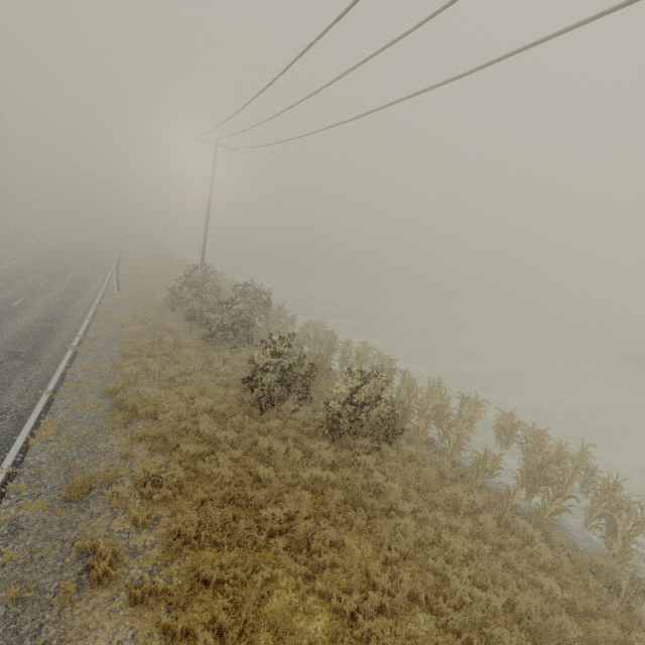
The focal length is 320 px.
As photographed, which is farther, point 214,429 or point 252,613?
point 214,429

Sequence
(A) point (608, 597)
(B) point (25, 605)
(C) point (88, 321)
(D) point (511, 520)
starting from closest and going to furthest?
(B) point (25, 605)
(A) point (608, 597)
(D) point (511, 520)
(C) point (88, 321)

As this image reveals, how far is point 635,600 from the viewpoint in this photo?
720cm

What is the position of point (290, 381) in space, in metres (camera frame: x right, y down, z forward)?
(-1.25, 2.32, 12.66)

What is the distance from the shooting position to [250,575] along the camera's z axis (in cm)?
679

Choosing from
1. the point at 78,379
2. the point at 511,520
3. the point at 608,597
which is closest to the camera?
the point at 608,597

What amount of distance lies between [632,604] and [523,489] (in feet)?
14.0

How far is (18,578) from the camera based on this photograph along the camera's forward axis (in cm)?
586

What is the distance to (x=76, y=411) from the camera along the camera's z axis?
1067 cm

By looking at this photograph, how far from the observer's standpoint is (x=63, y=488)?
7.82 meters

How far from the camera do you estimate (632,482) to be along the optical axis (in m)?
13.1

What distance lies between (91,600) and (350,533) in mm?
5431

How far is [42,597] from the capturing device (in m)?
5.66

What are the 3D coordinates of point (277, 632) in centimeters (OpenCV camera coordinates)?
(-82, 568, 591)

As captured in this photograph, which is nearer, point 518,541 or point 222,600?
point 222,600

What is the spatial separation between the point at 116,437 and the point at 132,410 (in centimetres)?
124

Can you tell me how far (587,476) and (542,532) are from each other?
12.9ft

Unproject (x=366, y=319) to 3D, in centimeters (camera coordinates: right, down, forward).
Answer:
(455, -26, 3344)

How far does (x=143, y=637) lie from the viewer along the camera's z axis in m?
5.37

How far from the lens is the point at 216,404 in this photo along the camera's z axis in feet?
40.6

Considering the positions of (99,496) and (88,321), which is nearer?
(99,496)
